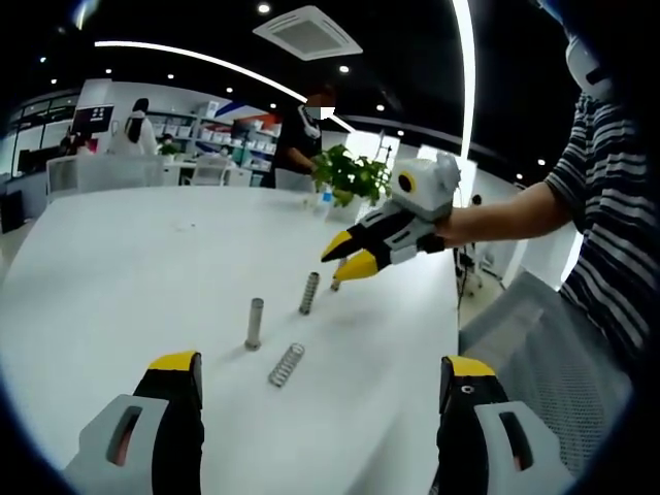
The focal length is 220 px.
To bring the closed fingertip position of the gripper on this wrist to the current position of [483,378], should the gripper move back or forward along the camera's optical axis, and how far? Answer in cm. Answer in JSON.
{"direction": "back", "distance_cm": 4.8}

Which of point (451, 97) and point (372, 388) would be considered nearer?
point (372, 388)

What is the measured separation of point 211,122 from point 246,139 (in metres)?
1.34

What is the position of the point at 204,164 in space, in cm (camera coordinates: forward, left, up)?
(229.9, 155.2, 116.3)

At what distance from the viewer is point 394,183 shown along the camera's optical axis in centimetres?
25.9

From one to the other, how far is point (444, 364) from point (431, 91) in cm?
410.3

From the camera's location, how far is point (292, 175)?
1.46 metres

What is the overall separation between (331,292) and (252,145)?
491.9 cm

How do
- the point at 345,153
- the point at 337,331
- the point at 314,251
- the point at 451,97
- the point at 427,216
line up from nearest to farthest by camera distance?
the point at 427,216
the point at 337,331
the point at 314,251
the point at 345,153
the point at 451,97

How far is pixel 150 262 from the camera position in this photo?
266mm

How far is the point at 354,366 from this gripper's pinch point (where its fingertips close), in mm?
120

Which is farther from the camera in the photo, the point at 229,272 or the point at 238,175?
the point at 238,175

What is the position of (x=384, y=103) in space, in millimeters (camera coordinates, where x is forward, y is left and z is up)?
(3661, -1206, 3189)

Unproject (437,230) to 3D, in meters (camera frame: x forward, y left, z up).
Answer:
(0.245, -0.138, 0.031)

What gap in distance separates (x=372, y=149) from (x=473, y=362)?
5.67 metres

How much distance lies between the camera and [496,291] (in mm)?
3311

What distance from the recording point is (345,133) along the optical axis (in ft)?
16.60

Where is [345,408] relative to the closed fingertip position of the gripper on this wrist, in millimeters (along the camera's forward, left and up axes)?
(46, -14, -79)

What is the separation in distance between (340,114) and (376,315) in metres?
5.57

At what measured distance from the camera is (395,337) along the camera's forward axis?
0.28 meters

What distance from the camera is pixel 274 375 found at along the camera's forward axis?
175 millimetres

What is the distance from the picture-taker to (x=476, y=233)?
0.835ft

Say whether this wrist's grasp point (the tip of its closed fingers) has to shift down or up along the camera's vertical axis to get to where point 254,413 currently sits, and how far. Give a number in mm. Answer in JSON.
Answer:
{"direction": "down", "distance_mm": 68}

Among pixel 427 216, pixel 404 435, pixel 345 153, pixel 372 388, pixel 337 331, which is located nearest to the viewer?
pixel 404 435

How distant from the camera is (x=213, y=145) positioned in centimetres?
383.8

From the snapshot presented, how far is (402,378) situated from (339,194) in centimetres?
77.4

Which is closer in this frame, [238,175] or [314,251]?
[314,251]
